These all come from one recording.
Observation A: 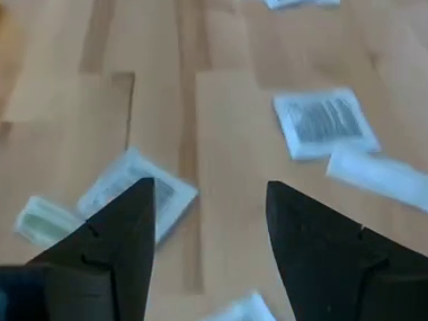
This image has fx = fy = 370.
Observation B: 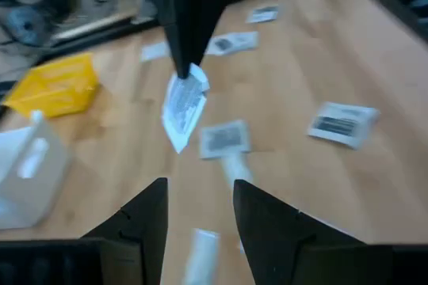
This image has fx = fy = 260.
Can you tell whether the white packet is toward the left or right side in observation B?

right

